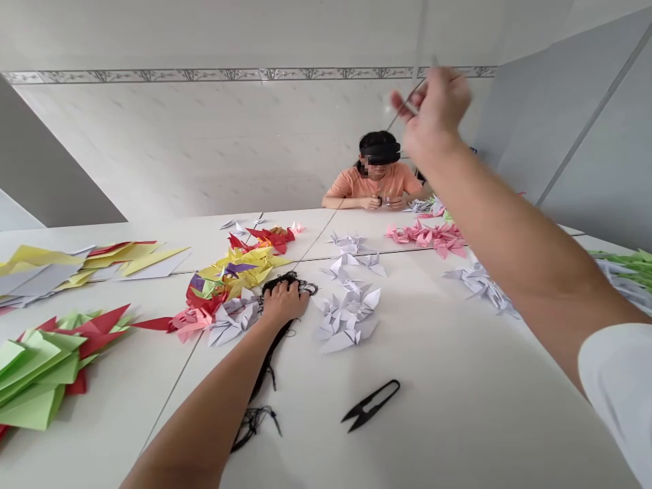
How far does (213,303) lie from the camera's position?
0.48 metres

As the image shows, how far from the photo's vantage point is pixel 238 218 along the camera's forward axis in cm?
112.8

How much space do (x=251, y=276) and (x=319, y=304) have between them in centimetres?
25.6

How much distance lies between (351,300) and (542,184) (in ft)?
5.93

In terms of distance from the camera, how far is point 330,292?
544 mm

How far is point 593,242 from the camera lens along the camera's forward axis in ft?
2.11

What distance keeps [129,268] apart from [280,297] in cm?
60.9

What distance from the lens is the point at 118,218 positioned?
181.0 centimetres

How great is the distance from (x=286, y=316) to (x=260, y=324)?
6.2 cm

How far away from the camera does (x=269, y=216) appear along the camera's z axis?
1130 millimetres

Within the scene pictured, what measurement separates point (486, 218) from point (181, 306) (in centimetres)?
65.9

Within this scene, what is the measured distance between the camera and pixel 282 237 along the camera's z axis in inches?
30.63

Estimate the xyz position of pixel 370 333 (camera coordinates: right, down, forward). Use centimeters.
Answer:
(8.6, 22.7, 40.8)

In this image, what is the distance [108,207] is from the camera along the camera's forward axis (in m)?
1.70

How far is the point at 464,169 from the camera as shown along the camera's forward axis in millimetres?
209

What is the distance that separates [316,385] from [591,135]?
1867 millimetres

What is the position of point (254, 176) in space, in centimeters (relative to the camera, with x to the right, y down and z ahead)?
(-64.7, -83.0, 203.3)

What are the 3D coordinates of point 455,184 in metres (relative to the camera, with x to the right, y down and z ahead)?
(0.138, -0.084, 0.219)
